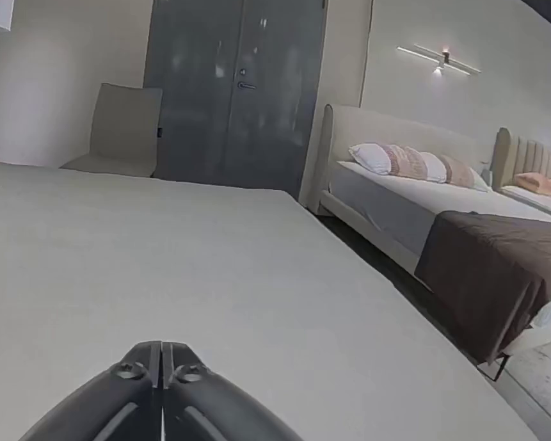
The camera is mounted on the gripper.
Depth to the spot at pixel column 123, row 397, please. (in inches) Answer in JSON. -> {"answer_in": 3.1}
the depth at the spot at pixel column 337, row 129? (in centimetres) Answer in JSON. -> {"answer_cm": 296.5}
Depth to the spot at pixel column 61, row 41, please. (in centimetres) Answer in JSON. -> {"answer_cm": 217.3}
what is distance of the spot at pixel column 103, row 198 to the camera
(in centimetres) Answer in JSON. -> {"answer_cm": 95.4}
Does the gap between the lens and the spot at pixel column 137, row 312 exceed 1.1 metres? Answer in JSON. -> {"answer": false}
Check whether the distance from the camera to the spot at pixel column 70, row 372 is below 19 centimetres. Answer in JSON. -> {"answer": false}
